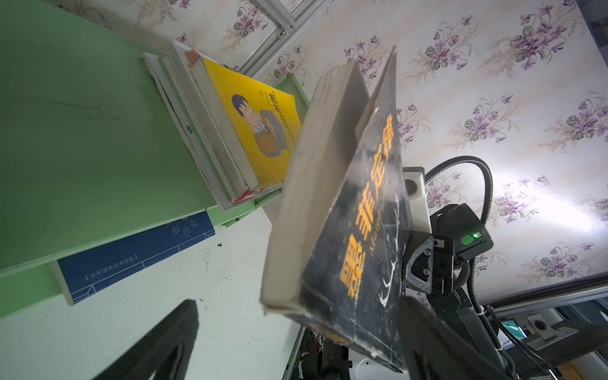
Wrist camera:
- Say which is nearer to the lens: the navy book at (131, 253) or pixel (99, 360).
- the navy book at (131, 253)
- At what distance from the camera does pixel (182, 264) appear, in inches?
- 17.6 inches
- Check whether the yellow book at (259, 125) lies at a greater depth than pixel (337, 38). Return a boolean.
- false
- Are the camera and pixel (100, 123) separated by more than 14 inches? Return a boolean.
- false
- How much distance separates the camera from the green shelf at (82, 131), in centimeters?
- 15.5 centimeters
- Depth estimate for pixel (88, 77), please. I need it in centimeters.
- 17.7 centimeters
